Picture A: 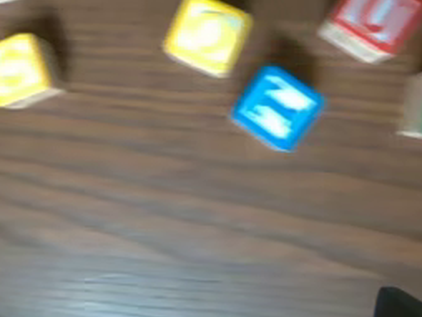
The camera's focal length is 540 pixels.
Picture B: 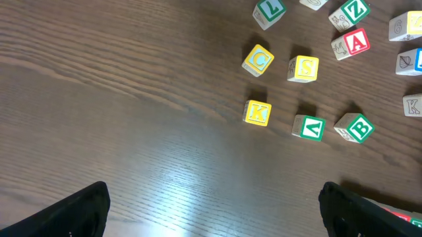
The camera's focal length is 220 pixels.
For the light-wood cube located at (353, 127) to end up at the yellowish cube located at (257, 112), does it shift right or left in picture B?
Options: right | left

left

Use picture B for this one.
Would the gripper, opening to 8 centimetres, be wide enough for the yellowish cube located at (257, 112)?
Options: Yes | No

Yes

